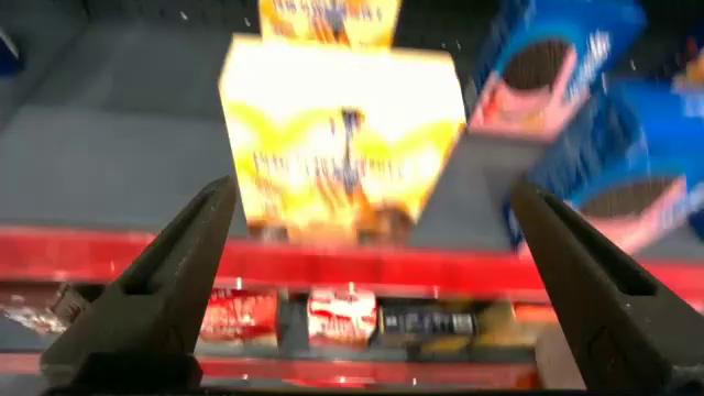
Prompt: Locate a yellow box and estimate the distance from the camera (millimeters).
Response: (341,138), 169 mm

